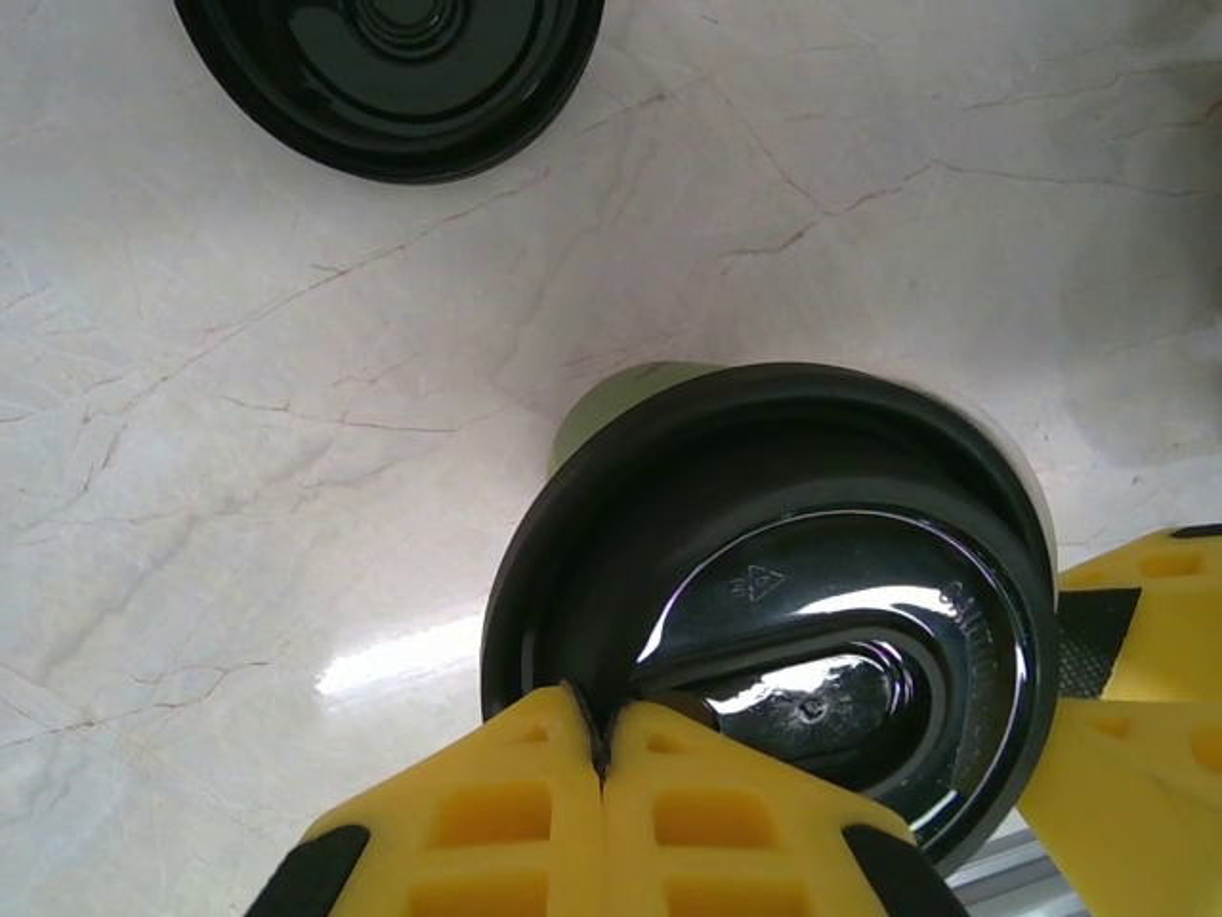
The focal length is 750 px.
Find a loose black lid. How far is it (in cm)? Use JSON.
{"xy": [392, 77], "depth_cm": 17.3}
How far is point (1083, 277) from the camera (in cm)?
23.2
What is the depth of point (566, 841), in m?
0.06
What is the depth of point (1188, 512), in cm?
26.2
